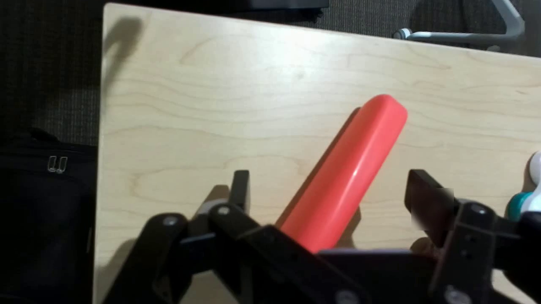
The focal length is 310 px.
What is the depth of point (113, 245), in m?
0.169
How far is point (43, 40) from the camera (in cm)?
88.2
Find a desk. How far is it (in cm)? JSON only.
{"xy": [190, 104], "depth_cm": 17.9}
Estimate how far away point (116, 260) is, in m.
0.169
